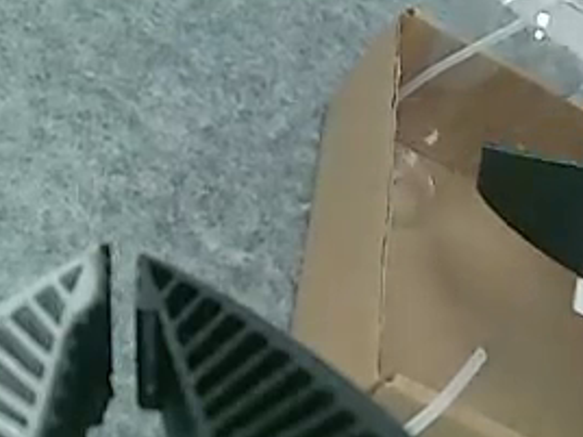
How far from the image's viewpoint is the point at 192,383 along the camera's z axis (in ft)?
0.362

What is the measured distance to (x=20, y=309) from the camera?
120 millimetres

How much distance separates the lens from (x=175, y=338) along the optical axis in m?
0.119

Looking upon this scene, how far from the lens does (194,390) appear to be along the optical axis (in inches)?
4.32

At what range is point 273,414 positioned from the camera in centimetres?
10.5

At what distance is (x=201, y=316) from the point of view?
123 mm
